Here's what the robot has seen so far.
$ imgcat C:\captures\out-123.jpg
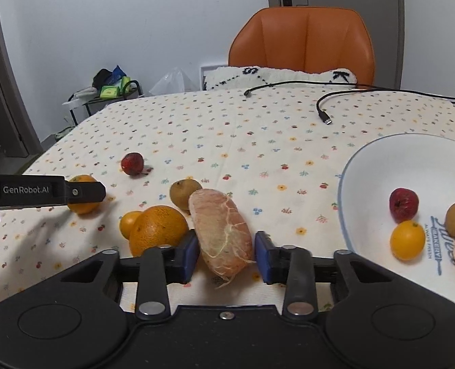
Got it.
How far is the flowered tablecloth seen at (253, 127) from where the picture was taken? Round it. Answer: 0.31m
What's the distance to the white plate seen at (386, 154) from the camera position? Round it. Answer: 0.18m
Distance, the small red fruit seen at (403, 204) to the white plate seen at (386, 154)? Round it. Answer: 0.05m
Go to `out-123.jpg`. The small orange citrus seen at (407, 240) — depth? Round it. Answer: 0.13m
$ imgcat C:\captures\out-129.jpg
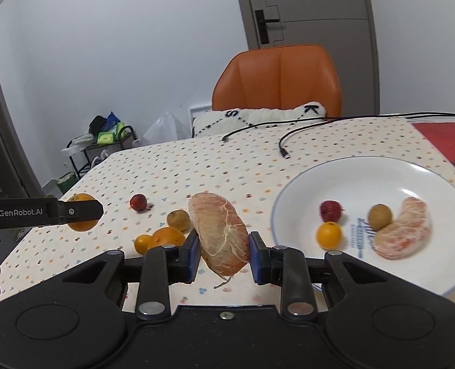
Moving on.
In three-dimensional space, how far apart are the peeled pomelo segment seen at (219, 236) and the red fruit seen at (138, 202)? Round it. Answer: 0.25m
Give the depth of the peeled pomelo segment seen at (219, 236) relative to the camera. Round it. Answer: 0.13m
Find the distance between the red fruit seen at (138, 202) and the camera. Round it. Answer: 0.35m
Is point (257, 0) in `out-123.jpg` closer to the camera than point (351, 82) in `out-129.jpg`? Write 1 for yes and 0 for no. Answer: 1
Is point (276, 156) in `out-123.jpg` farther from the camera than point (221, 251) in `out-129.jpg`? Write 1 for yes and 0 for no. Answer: 1
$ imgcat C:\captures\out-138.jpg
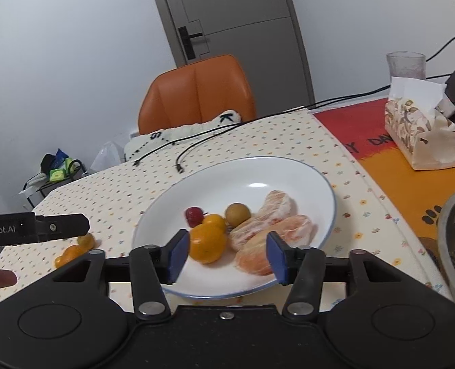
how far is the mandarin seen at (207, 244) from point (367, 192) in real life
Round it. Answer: 0.19m
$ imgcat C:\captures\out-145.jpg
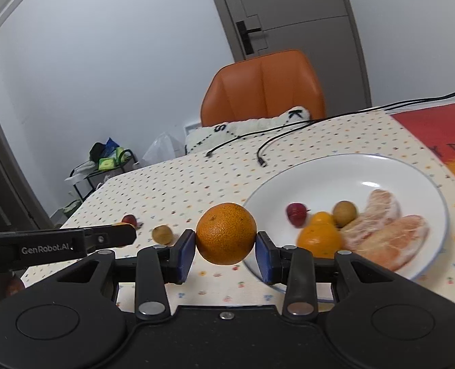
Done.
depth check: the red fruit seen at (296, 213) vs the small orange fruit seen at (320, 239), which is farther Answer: the red fruit
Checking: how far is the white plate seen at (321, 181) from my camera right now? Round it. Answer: 0.30m
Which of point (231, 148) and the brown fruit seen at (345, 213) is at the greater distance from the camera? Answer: point (231, 148)
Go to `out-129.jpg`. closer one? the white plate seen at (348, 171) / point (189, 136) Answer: the white plate seen at (348, 171)
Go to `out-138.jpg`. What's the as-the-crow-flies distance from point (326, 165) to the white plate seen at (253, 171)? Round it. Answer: 0.10m
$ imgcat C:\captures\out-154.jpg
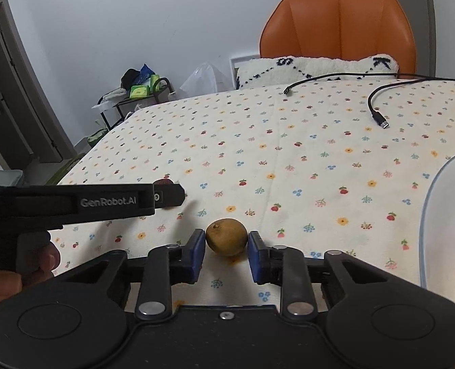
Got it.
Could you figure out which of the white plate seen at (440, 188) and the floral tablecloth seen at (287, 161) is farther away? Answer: the floral tablecloth
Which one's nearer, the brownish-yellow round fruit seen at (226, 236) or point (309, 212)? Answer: the brownish-yellow round fruit seen at (226, 236)
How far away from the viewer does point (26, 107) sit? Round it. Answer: 2.03m
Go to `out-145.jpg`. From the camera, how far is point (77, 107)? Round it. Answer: 1.85m
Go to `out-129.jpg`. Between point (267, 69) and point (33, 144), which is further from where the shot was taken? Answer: point (33, 144)
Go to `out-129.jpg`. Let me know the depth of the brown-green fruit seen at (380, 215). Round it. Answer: 0.21m
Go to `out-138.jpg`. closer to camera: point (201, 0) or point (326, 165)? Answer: point (326, 165)
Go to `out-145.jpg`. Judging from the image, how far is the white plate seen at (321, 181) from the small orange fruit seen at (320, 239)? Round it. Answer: 0.12m
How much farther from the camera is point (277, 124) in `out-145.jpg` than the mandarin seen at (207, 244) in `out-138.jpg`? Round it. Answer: 0.58m
